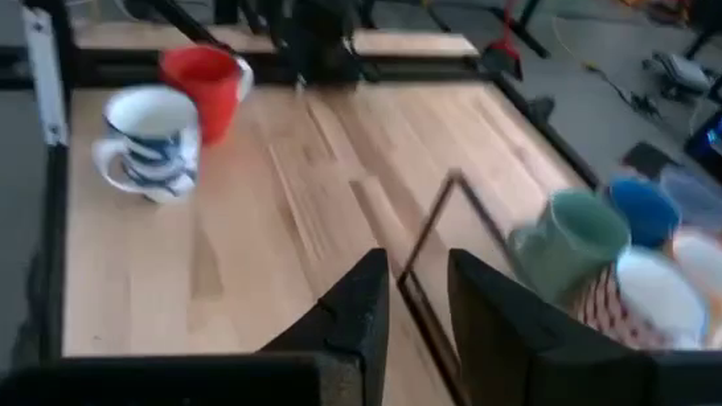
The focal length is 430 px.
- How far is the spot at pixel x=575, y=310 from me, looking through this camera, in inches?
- 16.9 in
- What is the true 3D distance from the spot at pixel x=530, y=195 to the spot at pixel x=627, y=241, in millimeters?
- 236 mm
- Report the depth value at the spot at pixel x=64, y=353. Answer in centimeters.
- 37.6 cm
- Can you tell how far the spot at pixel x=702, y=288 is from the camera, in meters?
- 0.396 m
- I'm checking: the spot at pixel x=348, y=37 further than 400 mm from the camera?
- yes
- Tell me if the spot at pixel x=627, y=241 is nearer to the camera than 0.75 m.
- yes
